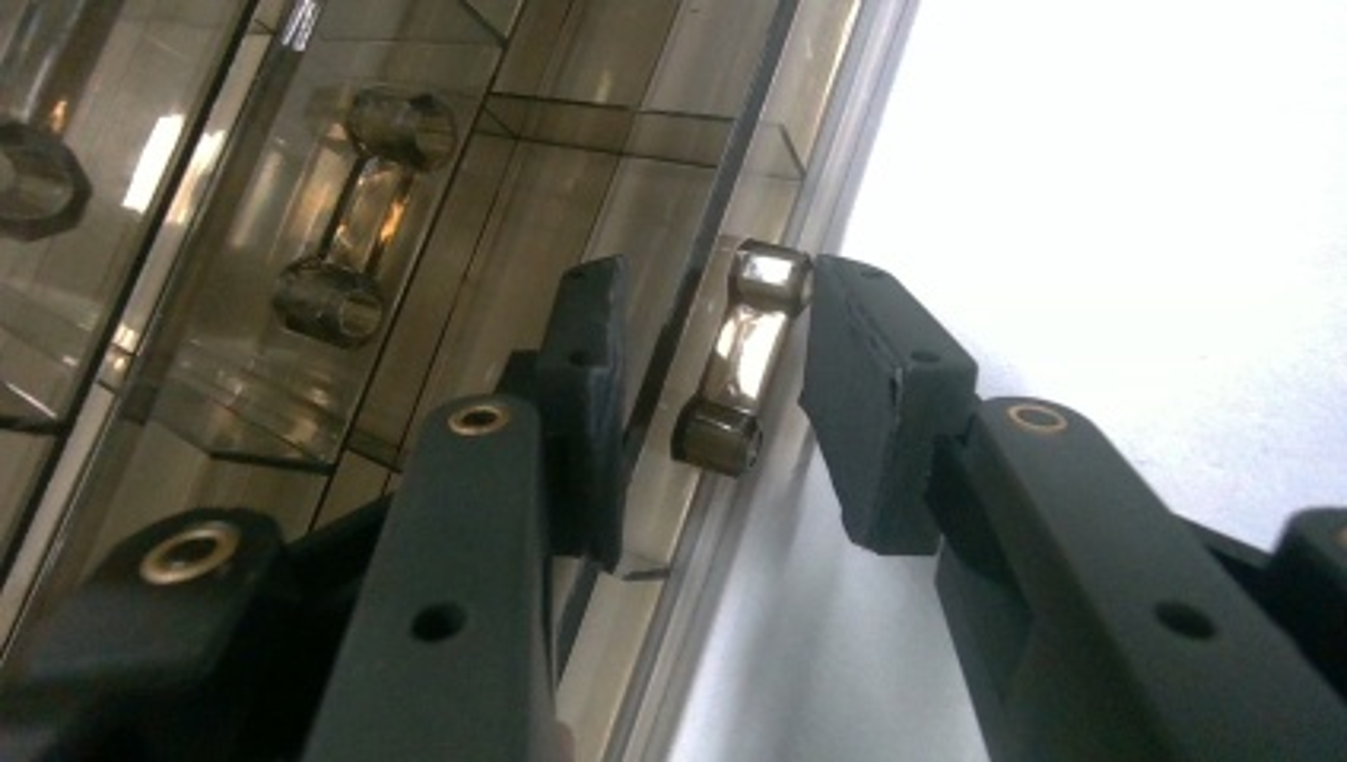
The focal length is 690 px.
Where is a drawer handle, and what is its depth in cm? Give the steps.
Pixel: (738, 354)
Edges: (705, 469), (777, 248)
Apparent size = √((777 − 705)² + (469 − 248)²) = 232 px
True size ≈ 3.2 cm
Distance = focal length × true size / apparent size = 690 × 3.2 / 232 = 9.5 cm
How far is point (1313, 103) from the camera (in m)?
0.093
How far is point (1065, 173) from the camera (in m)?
0.104
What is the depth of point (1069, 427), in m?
0.070
